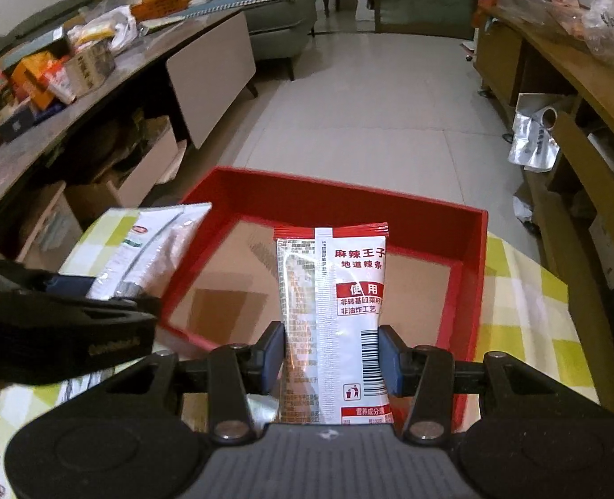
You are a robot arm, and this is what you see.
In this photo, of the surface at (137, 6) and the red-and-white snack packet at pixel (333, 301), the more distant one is the surface at (137, 6).
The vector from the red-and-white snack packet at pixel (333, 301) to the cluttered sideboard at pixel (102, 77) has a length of 688 millimeters.
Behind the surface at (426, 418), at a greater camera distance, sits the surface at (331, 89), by 1156 millimeters.
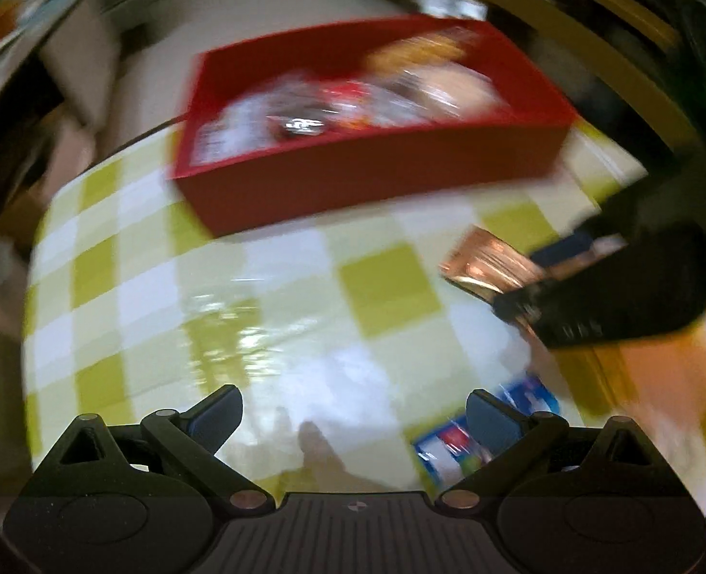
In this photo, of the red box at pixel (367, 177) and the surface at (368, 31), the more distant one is the surface at (368, 31).
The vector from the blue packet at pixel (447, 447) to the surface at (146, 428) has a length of 157 millimeters.
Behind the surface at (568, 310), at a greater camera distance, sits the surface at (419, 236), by 109 millimeters.
